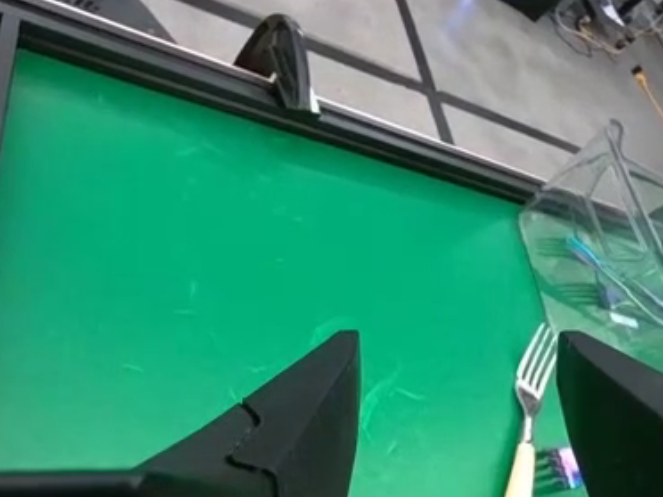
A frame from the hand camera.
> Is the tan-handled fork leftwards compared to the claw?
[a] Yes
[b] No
b
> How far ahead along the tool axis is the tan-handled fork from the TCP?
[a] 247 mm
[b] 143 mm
a
